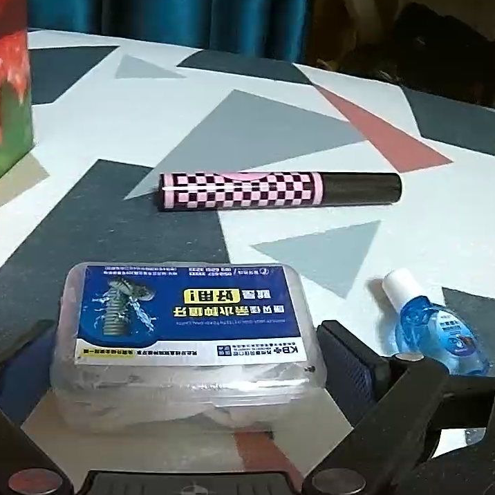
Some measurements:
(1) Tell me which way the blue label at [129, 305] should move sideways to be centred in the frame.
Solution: right
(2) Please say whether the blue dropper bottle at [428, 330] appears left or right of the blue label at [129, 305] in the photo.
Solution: right
